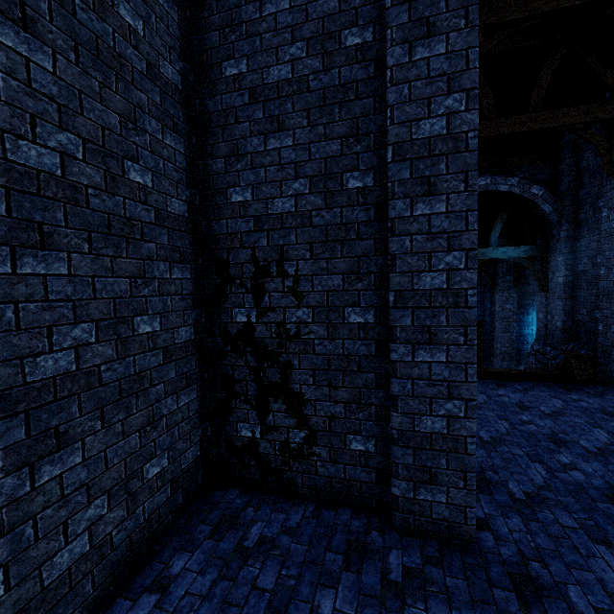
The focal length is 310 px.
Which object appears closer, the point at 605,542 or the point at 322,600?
the point at 322,600

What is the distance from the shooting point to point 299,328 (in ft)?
12.6

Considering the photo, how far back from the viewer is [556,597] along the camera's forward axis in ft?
8.63

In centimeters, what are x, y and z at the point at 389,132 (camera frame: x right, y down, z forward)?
(85, -177, 313)

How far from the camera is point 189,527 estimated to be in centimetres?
353

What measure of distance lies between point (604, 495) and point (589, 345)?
280 inches

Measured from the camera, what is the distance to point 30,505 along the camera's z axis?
2.20 m

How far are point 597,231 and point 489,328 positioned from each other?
1118 centimetres

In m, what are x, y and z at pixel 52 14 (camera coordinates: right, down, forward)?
(-1.97, -2.26, 2.38)

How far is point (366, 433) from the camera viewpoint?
145 inches

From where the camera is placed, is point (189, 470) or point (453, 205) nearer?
point (453, 205)

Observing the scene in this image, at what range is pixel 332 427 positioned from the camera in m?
3.79

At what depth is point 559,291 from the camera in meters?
10.2

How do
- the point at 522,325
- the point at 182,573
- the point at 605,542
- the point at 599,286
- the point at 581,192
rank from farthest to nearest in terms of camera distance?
1. the point at 522,325
2. the point at 581,192
3. the point at 599,286
4. the point at 605,542
5. the point at 182,573

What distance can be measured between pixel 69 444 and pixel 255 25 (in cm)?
486

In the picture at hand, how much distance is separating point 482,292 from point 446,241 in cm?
1891

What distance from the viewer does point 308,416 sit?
3875 mm

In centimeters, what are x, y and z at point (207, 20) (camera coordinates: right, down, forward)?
(-126, -362, 388)

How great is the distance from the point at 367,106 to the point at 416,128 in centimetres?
73

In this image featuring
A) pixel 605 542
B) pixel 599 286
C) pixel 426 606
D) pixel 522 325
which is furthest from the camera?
pixel 522 325

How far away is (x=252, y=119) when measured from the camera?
3.81 m

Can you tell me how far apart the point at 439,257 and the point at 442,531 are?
2856 mm

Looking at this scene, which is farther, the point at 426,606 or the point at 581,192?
the point at 581,192
